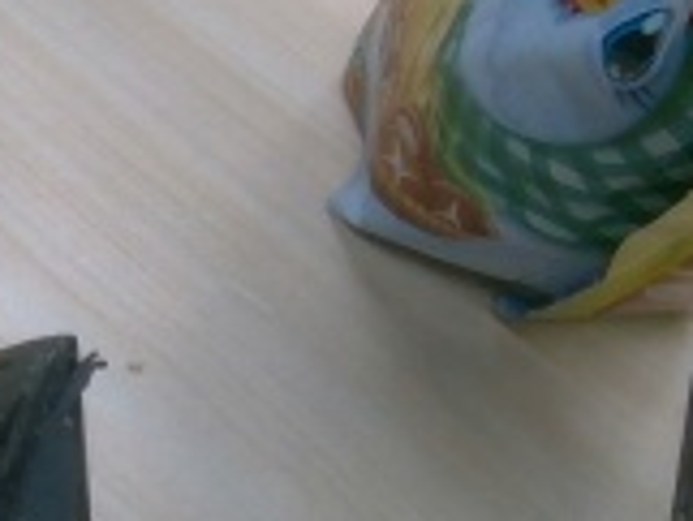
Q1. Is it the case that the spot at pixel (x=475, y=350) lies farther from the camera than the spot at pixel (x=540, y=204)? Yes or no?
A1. yes

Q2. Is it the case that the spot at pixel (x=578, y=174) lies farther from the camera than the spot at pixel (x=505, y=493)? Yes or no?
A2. no

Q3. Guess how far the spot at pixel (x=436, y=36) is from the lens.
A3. Estimated at 14.4 cm.

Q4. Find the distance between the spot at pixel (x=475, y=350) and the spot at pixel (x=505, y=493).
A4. They're about 2.7 cm apart.

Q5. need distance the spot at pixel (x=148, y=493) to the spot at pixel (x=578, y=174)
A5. They're about 7.8 cm apart.

